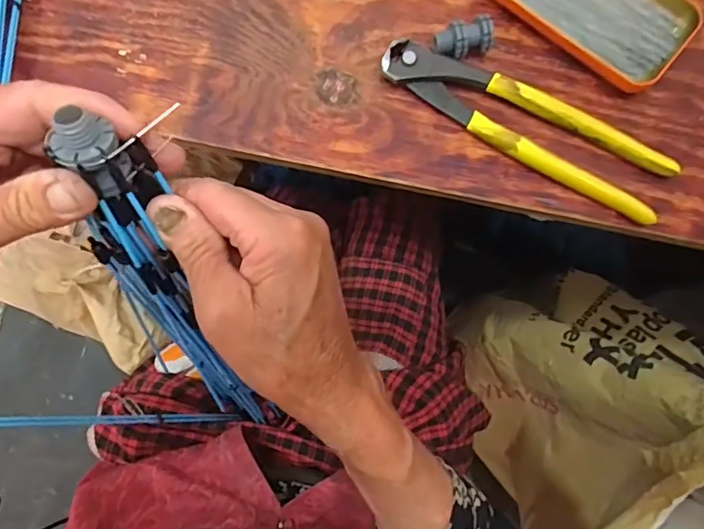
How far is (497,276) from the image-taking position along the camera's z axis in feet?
3.374

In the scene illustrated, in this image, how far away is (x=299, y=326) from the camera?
0.227 m

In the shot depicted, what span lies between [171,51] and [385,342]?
0.318 meters

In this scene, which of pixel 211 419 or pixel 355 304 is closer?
pixel 211 419

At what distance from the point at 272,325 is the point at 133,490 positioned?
0.294 meters

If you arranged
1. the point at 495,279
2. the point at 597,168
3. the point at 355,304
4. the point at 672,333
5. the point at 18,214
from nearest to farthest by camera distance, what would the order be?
the point at 18,214
the point at 597,168
the point at 355,304
the point at 672,333
the point at 495,279

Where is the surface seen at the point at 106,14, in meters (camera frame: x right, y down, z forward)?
(-0.175, -0.178, 0.375)

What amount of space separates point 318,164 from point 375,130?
0.045 m

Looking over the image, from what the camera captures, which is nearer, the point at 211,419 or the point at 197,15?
the point at 197,15

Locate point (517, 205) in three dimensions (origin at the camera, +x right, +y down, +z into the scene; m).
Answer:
(0.112, -0.039, 0.353)

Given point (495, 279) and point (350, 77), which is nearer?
point (350, 77)

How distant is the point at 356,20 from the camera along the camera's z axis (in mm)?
377

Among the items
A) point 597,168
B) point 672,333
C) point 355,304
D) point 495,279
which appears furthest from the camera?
point 495,279

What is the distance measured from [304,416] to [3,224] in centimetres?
14.7

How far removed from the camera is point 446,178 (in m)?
0.352

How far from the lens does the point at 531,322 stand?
75.3cm

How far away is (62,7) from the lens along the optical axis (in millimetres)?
379

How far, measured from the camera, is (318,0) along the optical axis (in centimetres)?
38.0

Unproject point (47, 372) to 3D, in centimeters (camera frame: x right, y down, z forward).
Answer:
(-63.6, 22.7, 109.8)

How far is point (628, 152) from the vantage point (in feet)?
1.159

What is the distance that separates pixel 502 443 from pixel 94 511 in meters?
0.719

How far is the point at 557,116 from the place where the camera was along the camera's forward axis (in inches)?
13.75

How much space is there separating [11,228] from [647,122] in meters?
0.384
